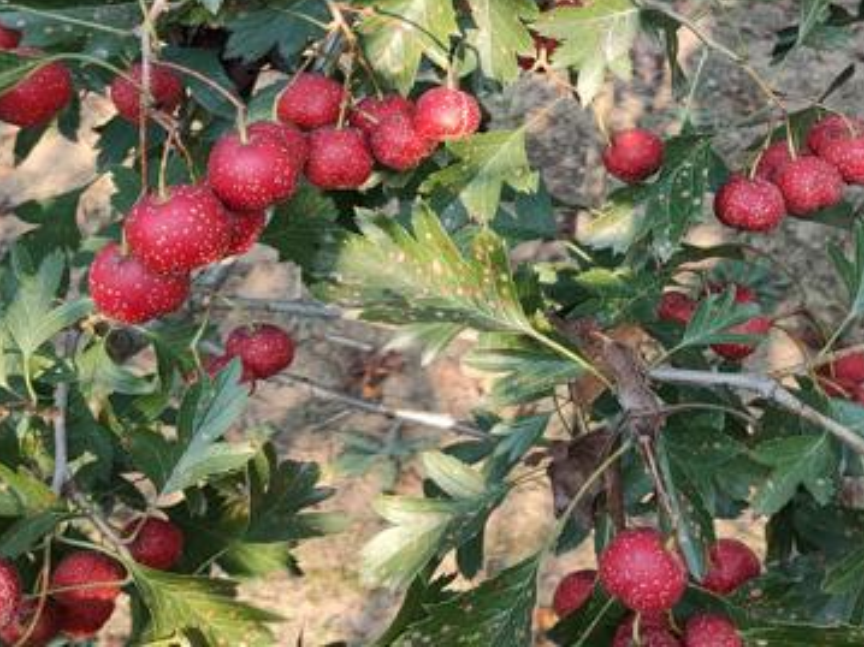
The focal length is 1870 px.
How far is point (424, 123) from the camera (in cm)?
46.9
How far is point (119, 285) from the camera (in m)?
0.416
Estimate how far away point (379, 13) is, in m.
0.459
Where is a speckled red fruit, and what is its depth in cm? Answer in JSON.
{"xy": [179, 229], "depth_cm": 40.1}
